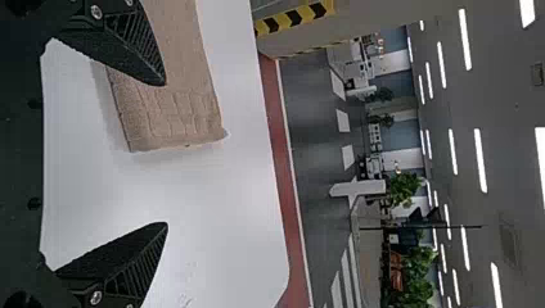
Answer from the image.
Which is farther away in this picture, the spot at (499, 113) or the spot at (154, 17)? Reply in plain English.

The spot at (499, 113), I'd say.

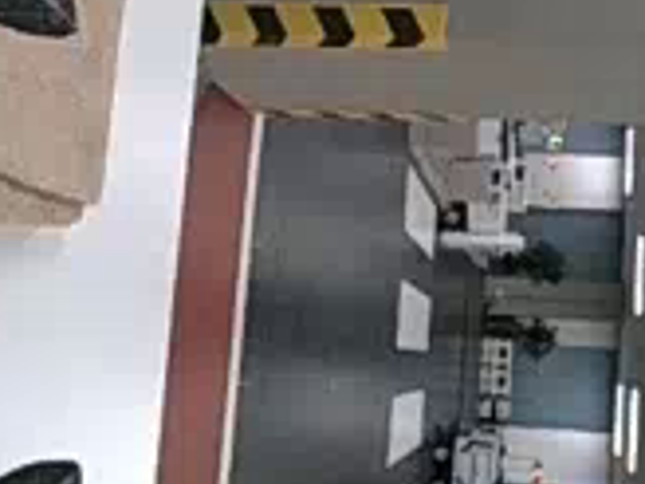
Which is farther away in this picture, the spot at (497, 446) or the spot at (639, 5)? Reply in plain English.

The spot at (497, 446), I'd say.

